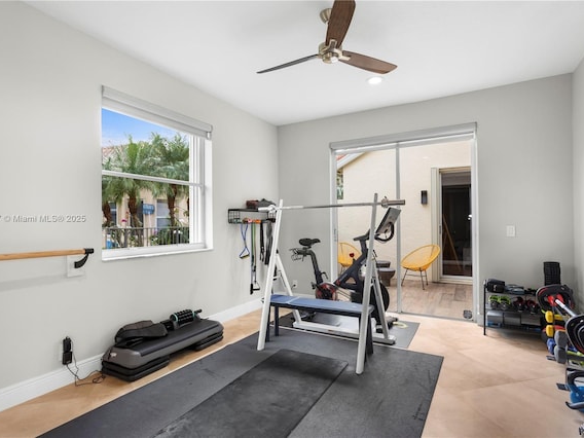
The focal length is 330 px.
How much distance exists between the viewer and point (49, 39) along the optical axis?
7.80ft

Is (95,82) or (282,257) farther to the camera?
(282,257)

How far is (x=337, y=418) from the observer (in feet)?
6.61

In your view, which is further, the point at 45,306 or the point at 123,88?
the point at 123,88

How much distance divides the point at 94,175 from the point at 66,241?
57 cm

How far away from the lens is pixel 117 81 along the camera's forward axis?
2.85 m

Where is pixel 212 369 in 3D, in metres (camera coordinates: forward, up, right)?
(2.69, -1.24, -0.66)

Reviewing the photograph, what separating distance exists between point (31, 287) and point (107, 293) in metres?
0.56

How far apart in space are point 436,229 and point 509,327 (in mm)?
1395

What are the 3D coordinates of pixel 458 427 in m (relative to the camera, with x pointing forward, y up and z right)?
(1.96, -1.22, 0.97)

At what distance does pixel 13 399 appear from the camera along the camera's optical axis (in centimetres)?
213

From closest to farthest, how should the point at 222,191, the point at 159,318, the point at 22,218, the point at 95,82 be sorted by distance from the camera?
the point at 22,218 → the point at 95,82 → the point at 159,318 → the point at 222,191

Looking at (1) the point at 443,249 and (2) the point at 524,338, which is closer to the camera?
(2) the point at 524,338

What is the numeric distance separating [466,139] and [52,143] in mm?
4278

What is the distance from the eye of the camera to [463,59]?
314cm

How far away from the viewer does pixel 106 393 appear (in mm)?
2312

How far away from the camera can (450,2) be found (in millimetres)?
2336

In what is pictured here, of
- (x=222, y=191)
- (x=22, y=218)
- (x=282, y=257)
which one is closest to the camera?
(x=22, y=218)

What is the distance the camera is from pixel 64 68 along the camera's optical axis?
2.47 meters

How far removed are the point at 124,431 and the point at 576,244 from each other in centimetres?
421

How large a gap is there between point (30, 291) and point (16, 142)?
1029mm

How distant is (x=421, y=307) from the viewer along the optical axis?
4.40 metres

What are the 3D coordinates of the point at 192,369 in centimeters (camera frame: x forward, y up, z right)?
(268, -124, -82)
